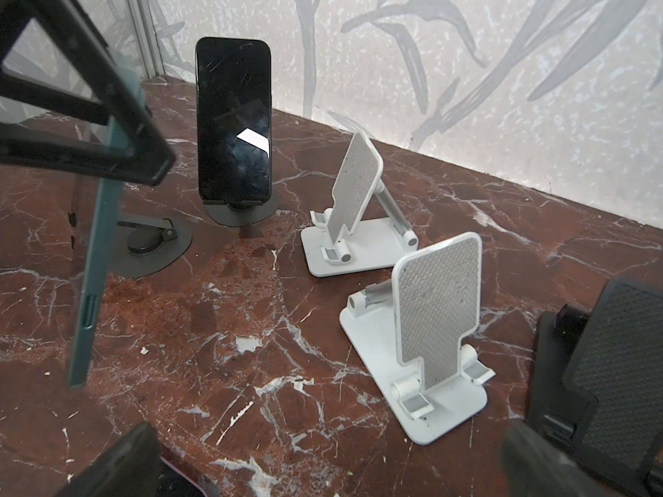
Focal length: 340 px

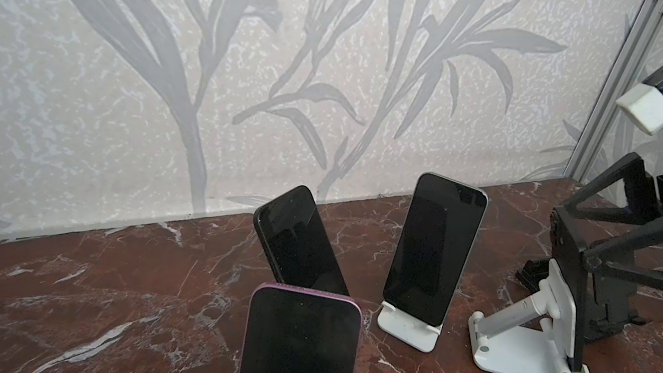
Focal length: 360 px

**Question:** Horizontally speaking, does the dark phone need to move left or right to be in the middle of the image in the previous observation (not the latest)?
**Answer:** Right

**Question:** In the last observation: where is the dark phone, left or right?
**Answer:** Right

